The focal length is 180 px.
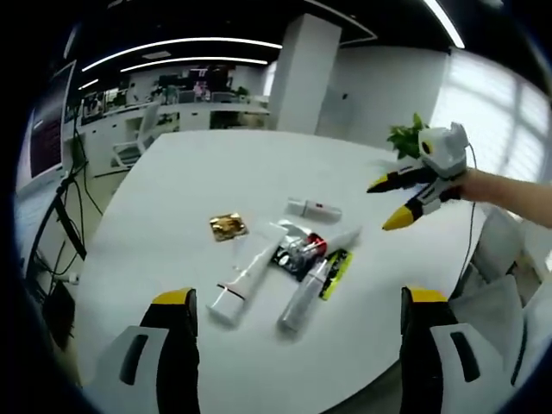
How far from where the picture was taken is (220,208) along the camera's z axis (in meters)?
0.364

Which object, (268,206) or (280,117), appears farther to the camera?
(280,117)

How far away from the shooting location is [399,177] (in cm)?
27.7

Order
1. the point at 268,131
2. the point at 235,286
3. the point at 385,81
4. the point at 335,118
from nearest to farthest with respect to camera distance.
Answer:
the point at 235,286
the point at 268,131
the point at 385,81
the point at 335,118

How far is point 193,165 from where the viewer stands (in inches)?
19.82

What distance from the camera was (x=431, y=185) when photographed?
0.720 feet

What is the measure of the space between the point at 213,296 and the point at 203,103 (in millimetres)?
3126

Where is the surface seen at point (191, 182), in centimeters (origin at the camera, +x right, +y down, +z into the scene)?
(-27.2, -8.0, 42.3)

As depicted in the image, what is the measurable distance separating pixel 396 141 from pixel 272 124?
2.243 metres

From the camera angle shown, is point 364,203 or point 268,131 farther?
point 268,131

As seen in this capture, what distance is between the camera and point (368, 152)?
1200 mm

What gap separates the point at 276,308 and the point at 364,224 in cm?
30.0

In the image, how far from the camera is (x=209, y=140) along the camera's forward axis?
0.731 meters

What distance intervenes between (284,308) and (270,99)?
3.137 metres

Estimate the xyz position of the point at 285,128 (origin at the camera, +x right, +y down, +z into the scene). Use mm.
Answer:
(-141, -1311, 2654)

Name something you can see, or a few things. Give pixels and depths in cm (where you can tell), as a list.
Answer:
- white pillar [302,69]: 206.9 cm
- clear bottle [304,297]
- green-black sachet [338,272]: 29.3 cm
- round white table [185,168]: 47.8 cm
- capped white tube [241,285]: 21.0 cm
- small white stick [312,208]: 38.9 cm

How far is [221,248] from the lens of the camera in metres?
0.283

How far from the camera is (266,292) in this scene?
238 mm
